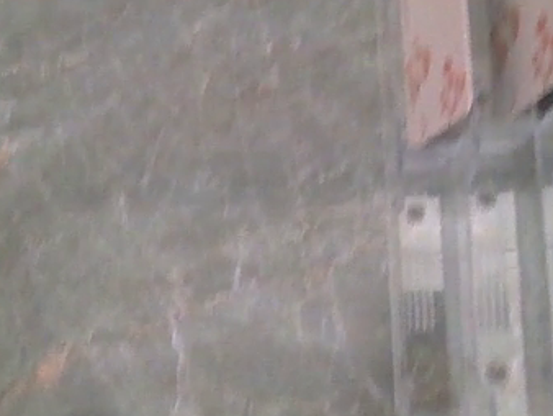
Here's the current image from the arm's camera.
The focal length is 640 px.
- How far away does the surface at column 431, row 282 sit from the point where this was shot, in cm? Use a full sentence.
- The depth of the surface at column 431, row 282 is 25.0 cm.
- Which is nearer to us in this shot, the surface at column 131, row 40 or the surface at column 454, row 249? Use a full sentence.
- Of the surface at column 131, row 40 and the surface at column 454, row 249, the camera is closer to the surface at column 454, row 249.
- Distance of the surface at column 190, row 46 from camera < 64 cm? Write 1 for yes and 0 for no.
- 1
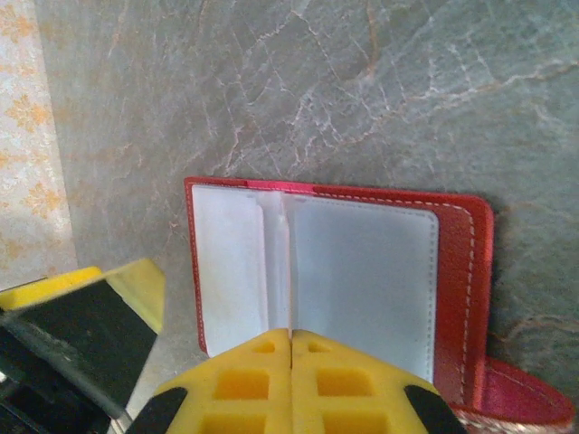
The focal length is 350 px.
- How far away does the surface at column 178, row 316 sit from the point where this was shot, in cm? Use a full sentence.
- The depth of the surface at column 178, row 316 is 25.3 cm.
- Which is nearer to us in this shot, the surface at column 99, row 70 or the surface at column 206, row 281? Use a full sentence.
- Of the surface at column 99, row 70 and the surface at column 206, row 281, the camera is closer to the surface at column 206, row 281.
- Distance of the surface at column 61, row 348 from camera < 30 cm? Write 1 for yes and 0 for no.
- 1
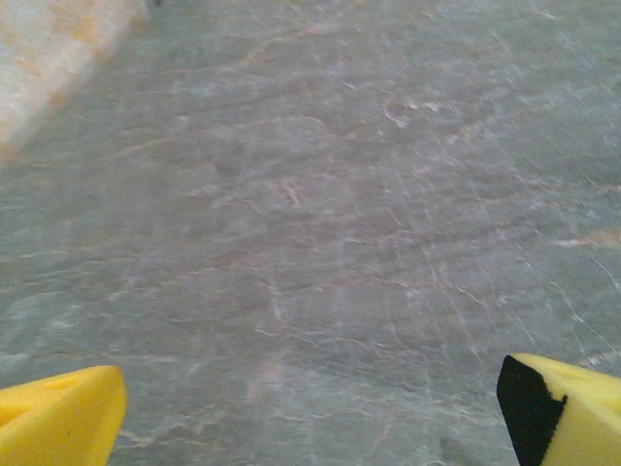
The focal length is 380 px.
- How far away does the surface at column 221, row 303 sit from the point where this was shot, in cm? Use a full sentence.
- The depth of the surface at column 221, row 303 is 18.3 cm.
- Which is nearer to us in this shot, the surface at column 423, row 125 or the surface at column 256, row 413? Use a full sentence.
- Of the surface at column 423, row 125 and the surface at column 256, row 413, the camera is closer to the surface at column 256, row 413.
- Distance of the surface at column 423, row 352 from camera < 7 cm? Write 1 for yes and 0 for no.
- 0
